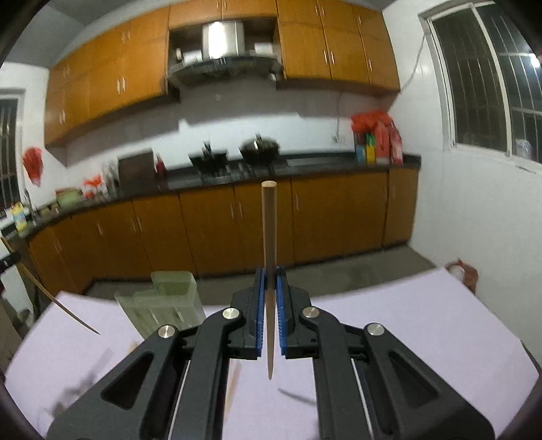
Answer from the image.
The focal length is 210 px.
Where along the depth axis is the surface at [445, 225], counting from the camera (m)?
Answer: 1.26 m.
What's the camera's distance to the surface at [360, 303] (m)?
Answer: 0.41 m.
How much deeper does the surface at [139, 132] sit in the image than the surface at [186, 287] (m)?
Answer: 1.31 m.
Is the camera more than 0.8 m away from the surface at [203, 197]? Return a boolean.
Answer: True
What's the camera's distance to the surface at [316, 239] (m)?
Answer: 1.57 m.
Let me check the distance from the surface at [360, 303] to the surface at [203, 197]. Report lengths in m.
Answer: 1.19 m.
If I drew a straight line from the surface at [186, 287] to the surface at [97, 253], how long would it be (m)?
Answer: 1.76 m.
